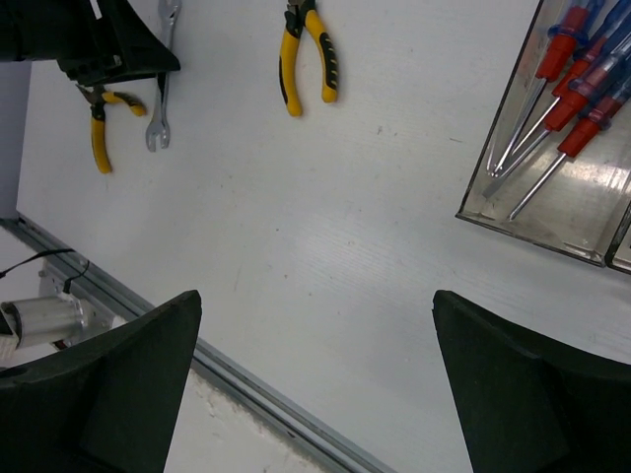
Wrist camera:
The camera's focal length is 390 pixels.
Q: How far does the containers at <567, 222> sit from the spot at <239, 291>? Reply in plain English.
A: The straight-line distance between the spot at <239, 291> and the containers at <567, 222> is 0.299 metres.
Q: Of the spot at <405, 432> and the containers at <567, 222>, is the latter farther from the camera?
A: no
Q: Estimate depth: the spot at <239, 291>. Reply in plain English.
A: The depth at the spot at <239, 291> is 0.407 metres.
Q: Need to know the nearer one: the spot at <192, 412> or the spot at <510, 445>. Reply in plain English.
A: Of the spot at <192, 412> and the spot at <510, 445>, the lower depth value goes to the spot at <510, 445>.
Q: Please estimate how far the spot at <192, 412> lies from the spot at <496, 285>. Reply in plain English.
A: In the real scene, the spot at <192, 412> and the spot at <496, 285> are separated by 0.362 metres, point to point.
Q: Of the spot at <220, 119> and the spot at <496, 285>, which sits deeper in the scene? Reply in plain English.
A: Of the two, the spot at <220, 119> and the spot at <496, 285>, the farther is the spot at <220, 119>.
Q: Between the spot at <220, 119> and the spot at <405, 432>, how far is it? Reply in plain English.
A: Straight-line distance, the spot at <405, 432> to the spot at <220, 119>: 0.349 metres.
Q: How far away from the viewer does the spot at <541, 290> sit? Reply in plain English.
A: The spot at <541, 290> is at a depth of 0.263 metres.
